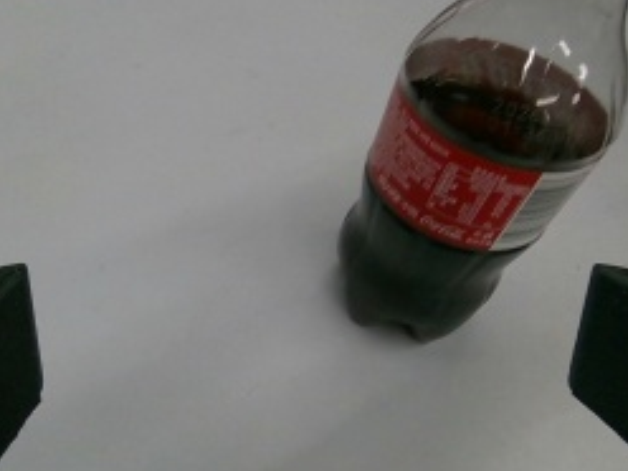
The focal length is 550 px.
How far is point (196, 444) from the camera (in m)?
0.19
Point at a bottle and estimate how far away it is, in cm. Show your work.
Location: (502, 120)
Edges: (388, 108), (580, 180)
Size in the image = √((580 - 388)² + (180 - 108)²) = 205 px
True size ≈ 5.7 cm
Distance = focal length · true size / size in the image = 550 · 5.7 / 205 = 15.3 cm
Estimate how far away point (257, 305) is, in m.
0.23
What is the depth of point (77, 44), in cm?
31.1
